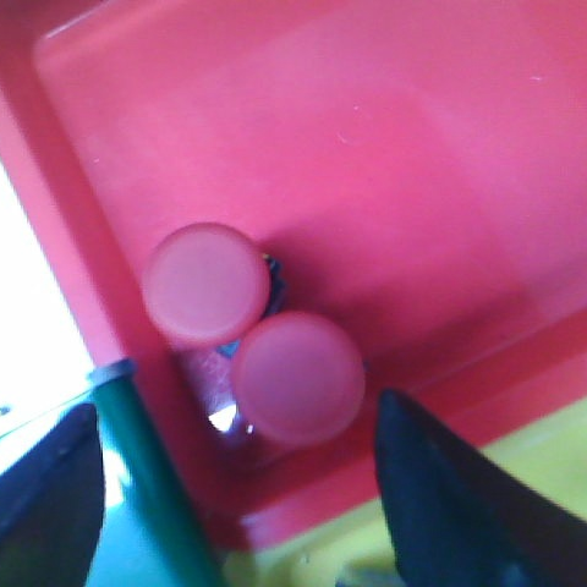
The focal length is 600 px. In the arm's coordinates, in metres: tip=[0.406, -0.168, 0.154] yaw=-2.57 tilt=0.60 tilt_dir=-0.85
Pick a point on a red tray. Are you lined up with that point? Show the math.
Red tray: pixel (422, 153)
Spot straight below the gripper: (267, 437)
Offset right in the picture ~ 0.064 m
Offset up in the picture ~ 0.111 m
Picture right, in the arm's axes = (cos(yaw), sin(yaw)) = (cos(-2.57), sin(-2.57)) = (-0.841, -0.541)
Picture up, in the arm's axes = (-sin(yaw), cos(yaw)) = (0.541, -0.841)
Move = offset right * picture right + offset up * picture up = 0.064 * (-0.841, -0.541) + 0.111 * (0.541, -0.841) = (0.006, -0.128) m
Target = tip + move = (0.406, -0.168) + (0.006, -0.128) = (0.412, -0.296) m
Length of the move = sqrt(0.006**2 + (-0.128)**2) = 0.128 m
Lined up (within 0.02 m)? 0.128 >= 0.02, so no
